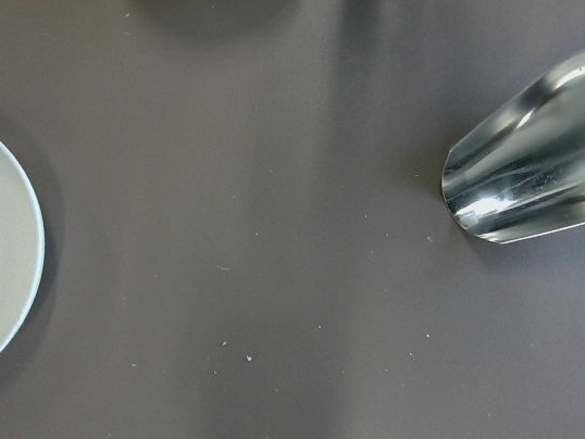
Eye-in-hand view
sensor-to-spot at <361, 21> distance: 35.2 cm
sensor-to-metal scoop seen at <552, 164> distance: 30.9 cm
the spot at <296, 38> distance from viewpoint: 35.6 cm
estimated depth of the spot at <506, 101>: 33.4 cm
